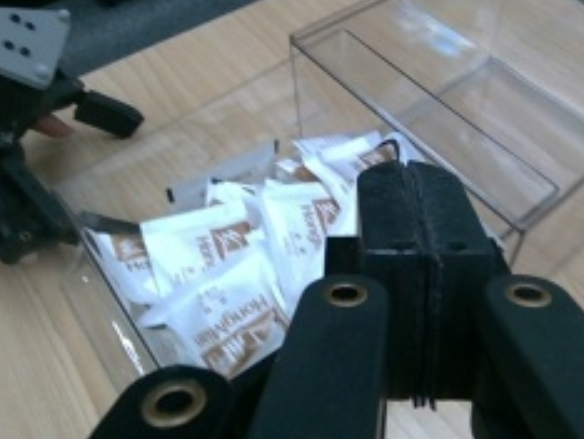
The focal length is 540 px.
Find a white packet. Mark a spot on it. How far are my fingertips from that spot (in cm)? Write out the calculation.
Where the fingertips would meet: pixel (398, 203), depth ≈ 11.2 cm
White packet: pixel (225, 318), depth ≈ 22.9 cm
Ahead = object depth − fingertip depth = 22.9 − 11.2 = 11.7 cm
Right of the fingertips ≈ -6.4 cm
Down from the fingertips ≈ 5.5 cm
Straight-line distance = √(ahead² + right² + down²) = √(11.7² + (-6.4)² + 5.5²) = 14.4 cm
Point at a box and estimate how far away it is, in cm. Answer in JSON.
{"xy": [522, 58], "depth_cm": 41.9}
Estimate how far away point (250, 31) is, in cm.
45.9
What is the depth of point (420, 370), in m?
0.084
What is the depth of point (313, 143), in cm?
31.0
